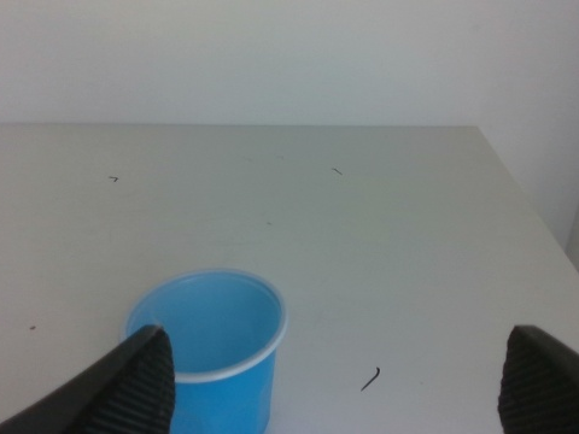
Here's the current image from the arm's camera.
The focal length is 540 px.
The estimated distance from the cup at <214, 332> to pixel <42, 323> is 5 in.
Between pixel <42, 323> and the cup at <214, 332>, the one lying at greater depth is pixel <42, 323>.
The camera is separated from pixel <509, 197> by 19 in.
